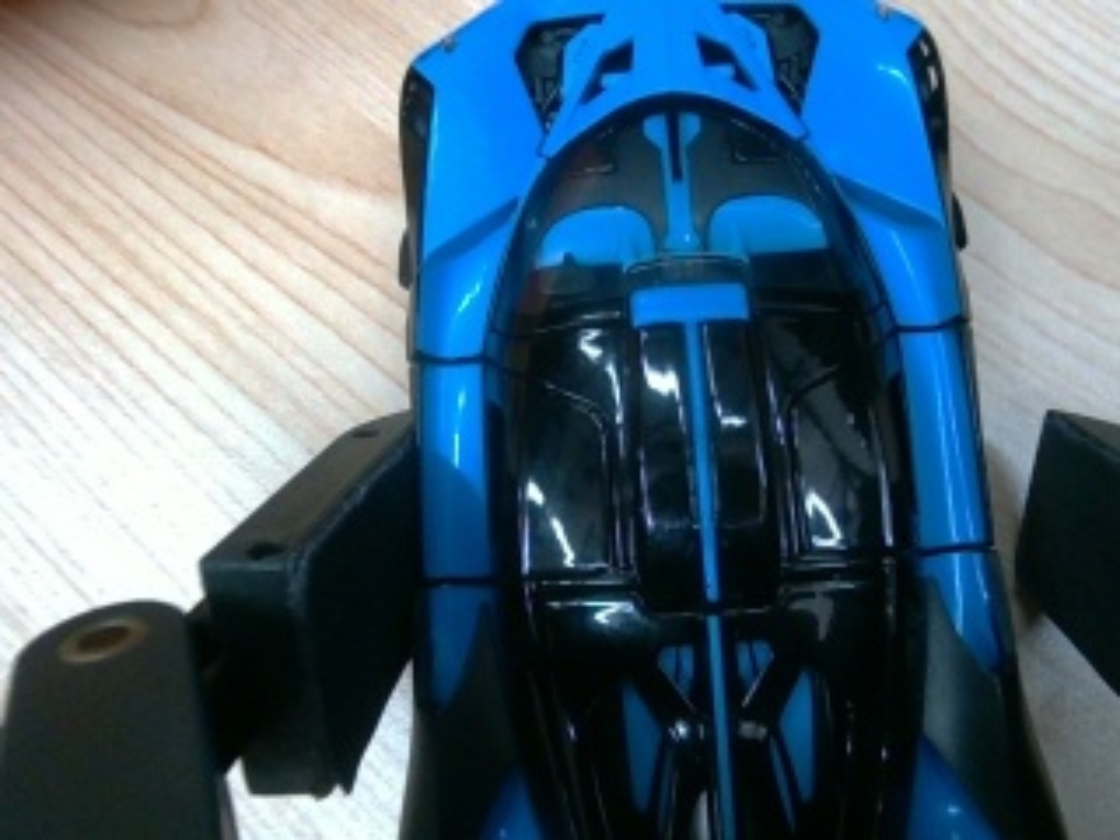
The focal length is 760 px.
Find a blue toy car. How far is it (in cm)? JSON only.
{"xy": [715, 666], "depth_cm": 7.0}
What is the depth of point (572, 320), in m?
0.078
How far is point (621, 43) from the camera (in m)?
0.085
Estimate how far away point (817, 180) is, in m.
0.081
